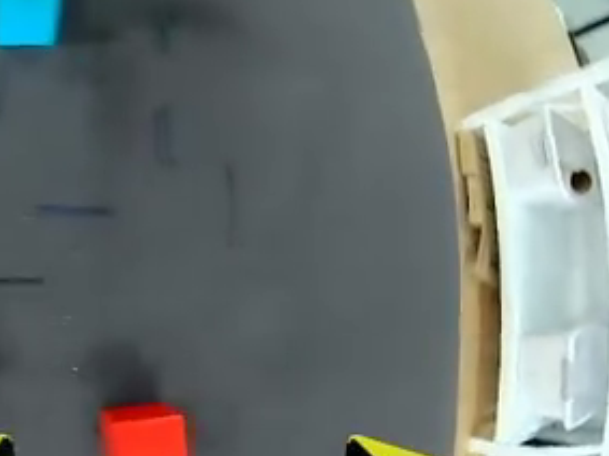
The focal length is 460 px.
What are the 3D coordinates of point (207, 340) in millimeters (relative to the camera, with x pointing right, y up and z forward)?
(-46, -54, 210)

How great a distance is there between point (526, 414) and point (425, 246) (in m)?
1.354

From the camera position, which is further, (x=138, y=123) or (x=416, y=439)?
(x=416, y=439)

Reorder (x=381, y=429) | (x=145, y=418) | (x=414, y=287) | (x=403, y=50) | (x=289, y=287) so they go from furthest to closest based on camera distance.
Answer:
(x=403, y=50), (x=414, y=287), (x=381, y=429), (x=289, y=287), (x=145, y=418)

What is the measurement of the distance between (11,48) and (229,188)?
0.135m

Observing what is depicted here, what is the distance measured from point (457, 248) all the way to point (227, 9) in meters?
0.221

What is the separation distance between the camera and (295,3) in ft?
0.926

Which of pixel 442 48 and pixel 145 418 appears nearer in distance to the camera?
pixel 145 418

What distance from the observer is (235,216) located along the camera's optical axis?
0.754 feet

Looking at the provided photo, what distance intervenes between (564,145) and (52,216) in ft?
4.967

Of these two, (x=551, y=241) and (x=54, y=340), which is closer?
(x=54, y=340)

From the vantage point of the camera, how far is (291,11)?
27.9cm

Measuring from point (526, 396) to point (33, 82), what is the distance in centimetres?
152.4

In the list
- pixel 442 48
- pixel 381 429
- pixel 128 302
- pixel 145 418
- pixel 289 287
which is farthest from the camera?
pixel 442 48

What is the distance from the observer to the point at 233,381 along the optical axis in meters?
0.214

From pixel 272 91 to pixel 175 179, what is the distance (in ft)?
0.271

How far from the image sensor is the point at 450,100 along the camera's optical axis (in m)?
1.590

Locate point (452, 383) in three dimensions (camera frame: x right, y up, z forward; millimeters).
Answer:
(110, -105, 300)

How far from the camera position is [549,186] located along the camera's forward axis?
1.280 meters

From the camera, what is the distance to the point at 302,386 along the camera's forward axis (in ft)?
0.769

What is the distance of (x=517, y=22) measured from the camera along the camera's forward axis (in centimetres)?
212.7

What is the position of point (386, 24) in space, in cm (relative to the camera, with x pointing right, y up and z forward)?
(7.0, 15.7, 32.7)

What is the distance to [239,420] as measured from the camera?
212 millimetres
